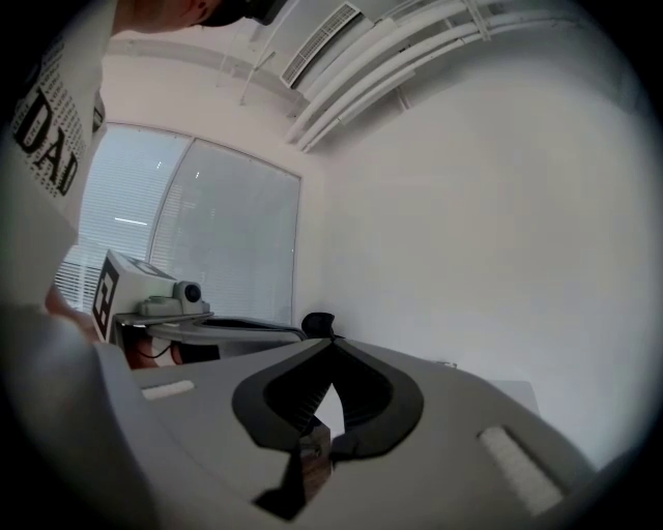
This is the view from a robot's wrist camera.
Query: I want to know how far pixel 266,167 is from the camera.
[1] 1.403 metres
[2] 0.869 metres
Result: 1
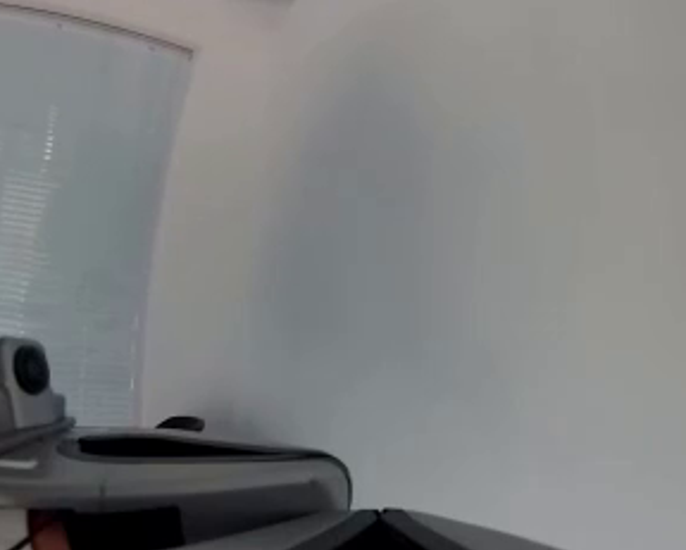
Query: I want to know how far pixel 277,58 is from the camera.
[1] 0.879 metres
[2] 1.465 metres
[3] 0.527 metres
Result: 2
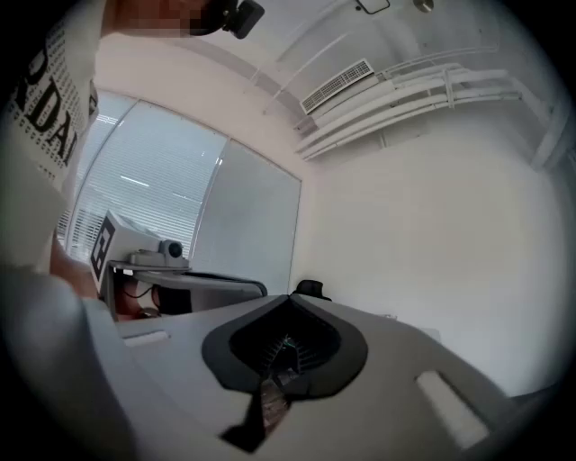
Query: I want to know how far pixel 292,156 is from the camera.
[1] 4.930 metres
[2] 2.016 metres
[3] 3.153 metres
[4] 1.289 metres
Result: 2
